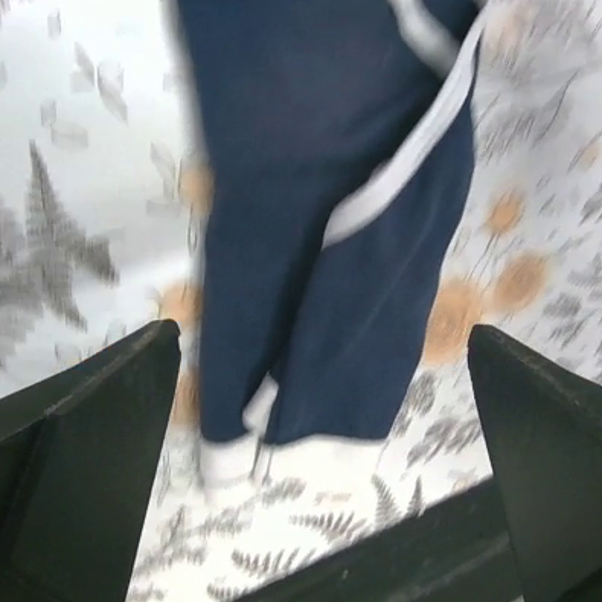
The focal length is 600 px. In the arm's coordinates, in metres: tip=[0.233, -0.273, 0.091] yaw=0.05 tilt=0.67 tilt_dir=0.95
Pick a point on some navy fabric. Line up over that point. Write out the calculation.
Navy fabric: at (314, 89)
Spot straight below the gripper: (238, 256)
Gap right in the picture: about 0.028 m
Gap up in the picture: about 0.055 m
Picture right, in the arm's axes = (cos(yaw), sin(yaw)) = (cos(0.05), sin(0.05)) = (0.999, 0.050)
Picture up, in the arm's axes = (-sin(yaw), cos(yaw)) = (-0.050, 0.999)
Move = gap right * picture right + gap up * picture up = 0.028 * (0.999, 0.050) + 0.055 * (-0.050, 0.999) = (0.025, 0.056) m
Target = tip + move = (0.233, -0.273) + (0.025, 0.056) = (0.258, -0.217) m
Distance to move = sqrt(0.025^2 + 0.056^2) = 0.061 m
Lined up to begin with (within 0.02 m)? 0.061 >= 0.02, so no
